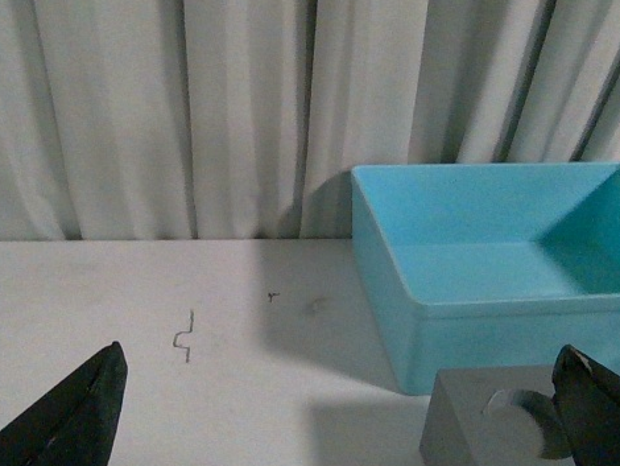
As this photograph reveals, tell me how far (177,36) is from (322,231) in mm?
266

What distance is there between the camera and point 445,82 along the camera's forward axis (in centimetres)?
55.5

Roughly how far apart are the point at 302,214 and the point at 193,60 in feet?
0.686

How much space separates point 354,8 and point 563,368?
440 mm

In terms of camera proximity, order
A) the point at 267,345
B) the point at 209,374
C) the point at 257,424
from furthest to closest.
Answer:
the point at 267,345, the point at 209,374, the point at 257,424

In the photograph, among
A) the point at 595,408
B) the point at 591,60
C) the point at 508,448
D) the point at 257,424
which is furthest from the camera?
the point at 591,60

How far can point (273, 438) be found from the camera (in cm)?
39.3

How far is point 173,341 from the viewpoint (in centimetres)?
47.7

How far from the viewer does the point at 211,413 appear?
409mm

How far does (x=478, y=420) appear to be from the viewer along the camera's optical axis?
12.18 inches

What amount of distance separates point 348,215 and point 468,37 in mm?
223

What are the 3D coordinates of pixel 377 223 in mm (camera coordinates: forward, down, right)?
(460, -8, 58)

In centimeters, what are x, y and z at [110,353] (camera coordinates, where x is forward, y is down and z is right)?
(9.2, 2.1, -3.6)

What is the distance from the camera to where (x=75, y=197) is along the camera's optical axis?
0.569 meters

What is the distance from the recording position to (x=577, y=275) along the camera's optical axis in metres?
0.591

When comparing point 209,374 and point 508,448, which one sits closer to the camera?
point 508,448

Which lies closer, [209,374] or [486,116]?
[209,374]

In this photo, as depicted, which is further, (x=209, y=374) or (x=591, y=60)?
(x=591, y=60)

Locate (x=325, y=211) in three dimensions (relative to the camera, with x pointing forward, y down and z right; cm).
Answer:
(60.7, -2.4, 1.7)

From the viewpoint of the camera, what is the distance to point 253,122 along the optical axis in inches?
21.26

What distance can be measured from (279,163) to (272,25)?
0.465ft

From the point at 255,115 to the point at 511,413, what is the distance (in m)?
0.360

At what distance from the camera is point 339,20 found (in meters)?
0.482
